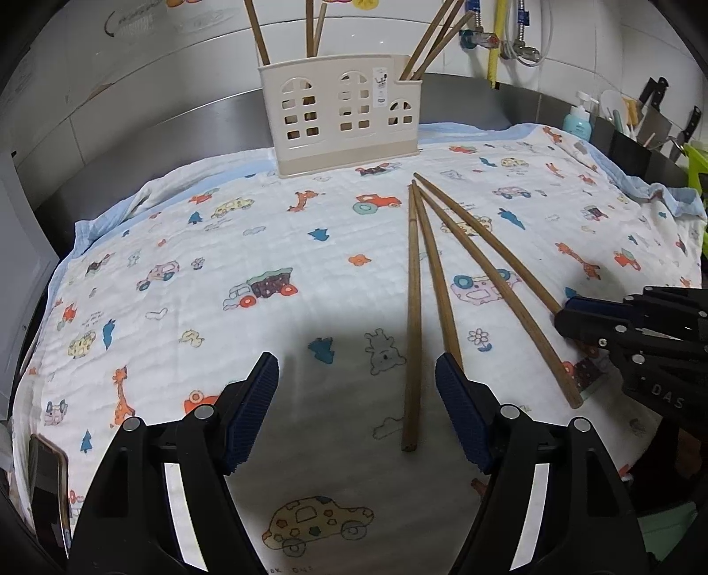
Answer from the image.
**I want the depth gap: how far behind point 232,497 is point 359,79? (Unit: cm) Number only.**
15.0

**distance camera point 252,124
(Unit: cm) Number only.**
32.4

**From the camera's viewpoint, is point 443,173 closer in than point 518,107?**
yes

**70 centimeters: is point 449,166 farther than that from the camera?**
no

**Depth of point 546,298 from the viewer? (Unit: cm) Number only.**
15.7

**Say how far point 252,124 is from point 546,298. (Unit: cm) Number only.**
40.9

